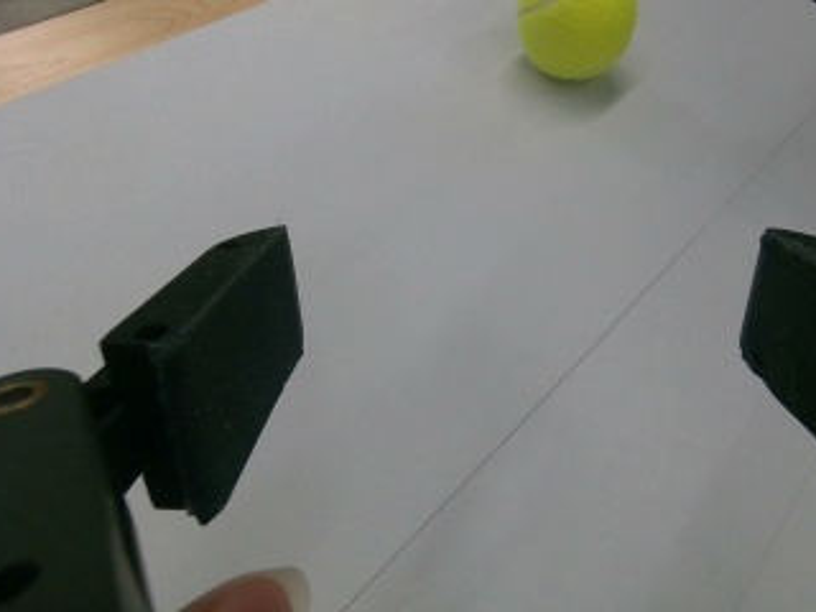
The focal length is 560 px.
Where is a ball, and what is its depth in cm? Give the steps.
Position in the image: (577, 34)
Endpoints: (521, 40), (628, 40)
Apparent size = 628 - 521 = 107 px
Physical size ≈ 5.8 cm
Depth = focal length · physical size / apparent size = 560 · 5.8 / 107 = 30.4 cm
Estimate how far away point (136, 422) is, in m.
0.070
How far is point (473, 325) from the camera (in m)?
0.230
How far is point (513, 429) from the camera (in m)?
0.207
